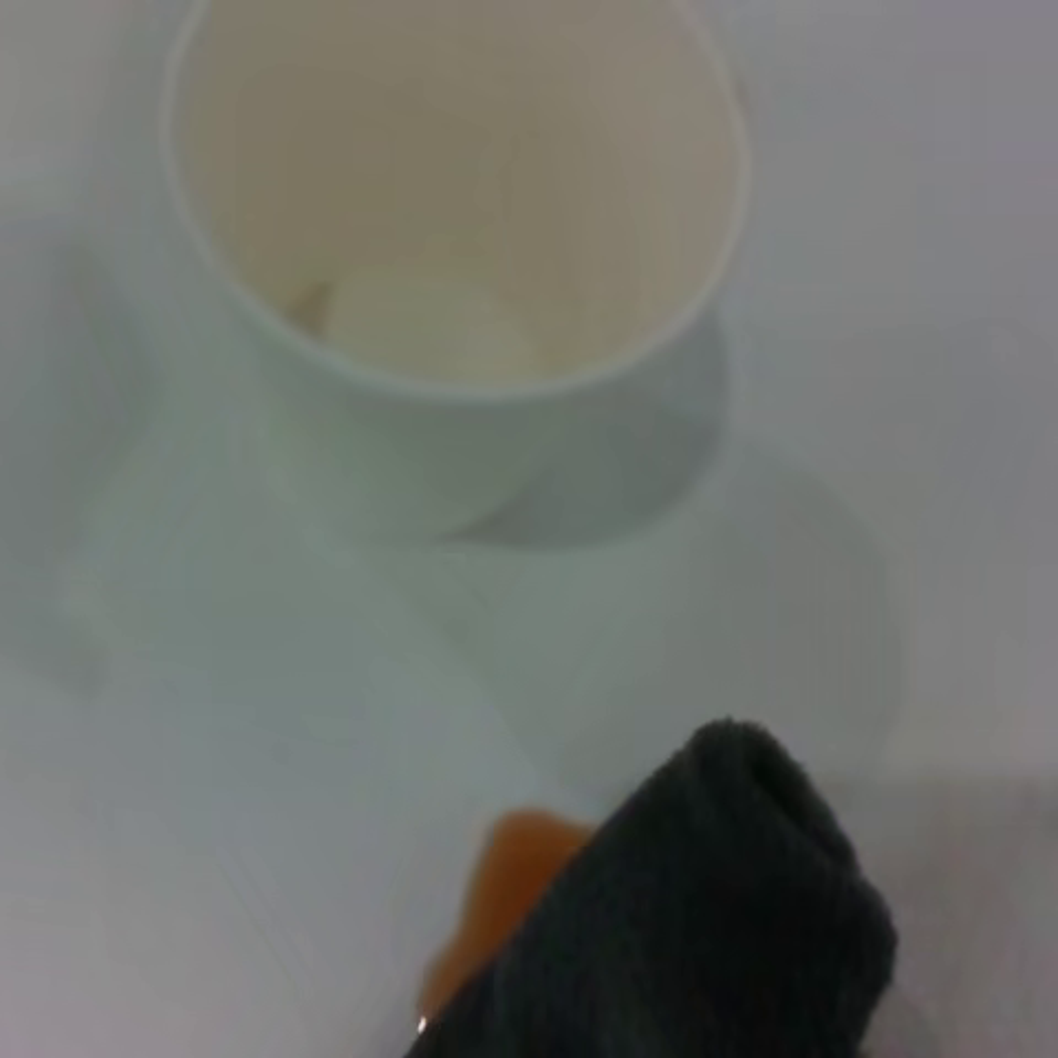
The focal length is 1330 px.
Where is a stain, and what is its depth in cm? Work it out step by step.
Location: (503, 893)
Endpoints: (423, 979), (555, 813)
Size in pixels = sqrt((555 - 423)^2 + (979 - 813)^2) = 212 px
Real size: about 3.6 cm
Distance = focal length * real size / size in pixels = 1330 * 3.6 / 212 = 22.6 cm
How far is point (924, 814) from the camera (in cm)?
24.2
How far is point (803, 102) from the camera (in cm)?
28.9
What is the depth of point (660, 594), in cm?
25.2
